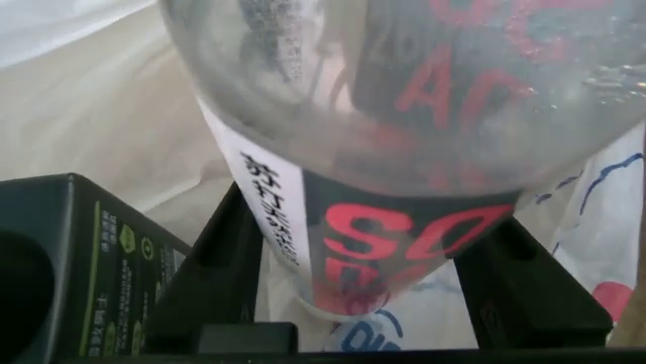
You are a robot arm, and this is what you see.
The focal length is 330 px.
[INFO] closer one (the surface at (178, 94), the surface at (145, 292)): the surface at (145, 292)
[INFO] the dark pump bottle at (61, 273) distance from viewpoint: 0.065m
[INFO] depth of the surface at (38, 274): 0.064m
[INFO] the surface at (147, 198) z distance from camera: 0.167m
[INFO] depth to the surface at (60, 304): 0.063m
